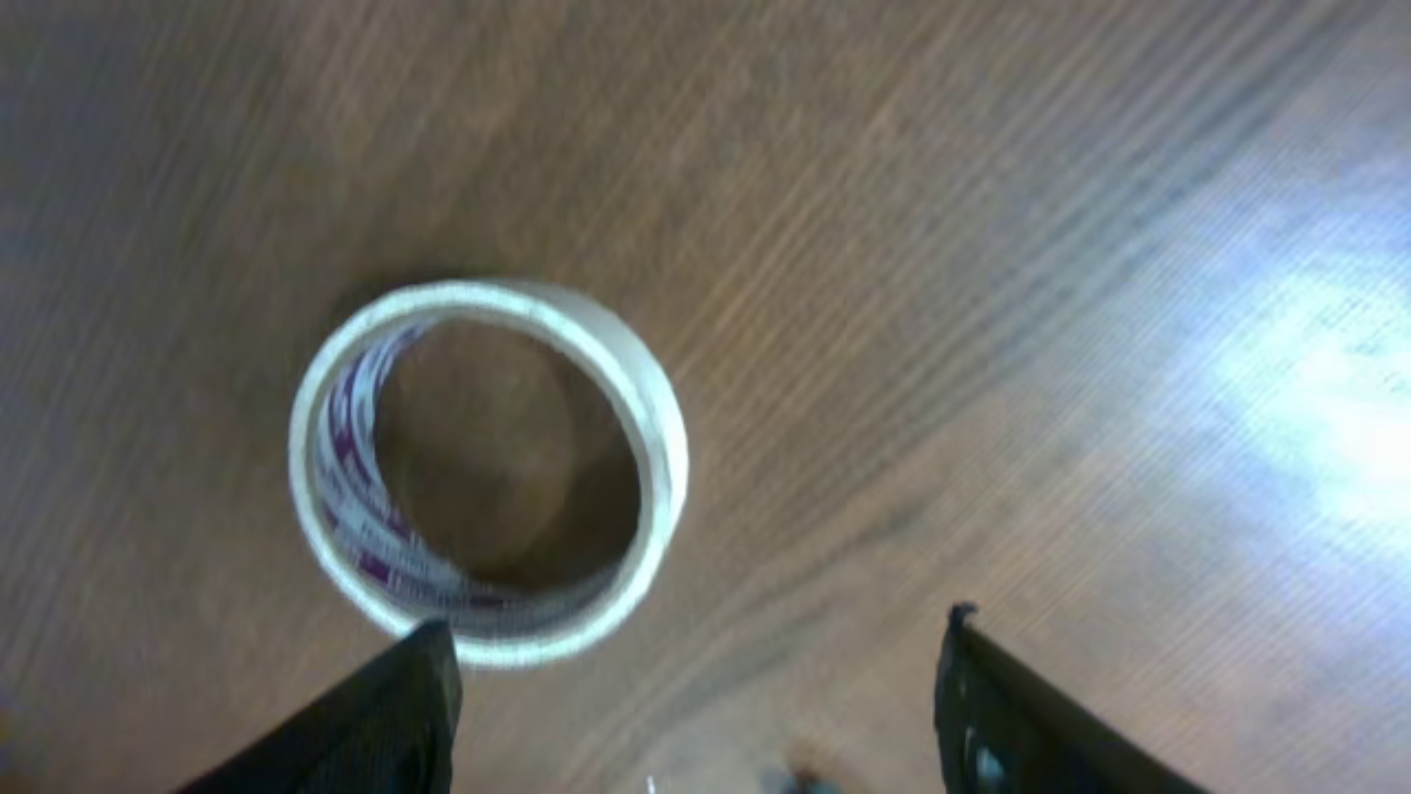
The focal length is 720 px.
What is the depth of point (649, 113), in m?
0.161
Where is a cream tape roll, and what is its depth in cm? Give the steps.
Position in the image: (516, 629)
Edges: (289, 474), (686, 474)
Size in the image = 686 - 289 = 397 px
True size ≈ 9.4 cm
Depth = focal length * true size / size in the image = 720 * 9.4 / 397 = 17.0 cm
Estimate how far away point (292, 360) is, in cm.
18.6
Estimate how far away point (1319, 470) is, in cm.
16.0
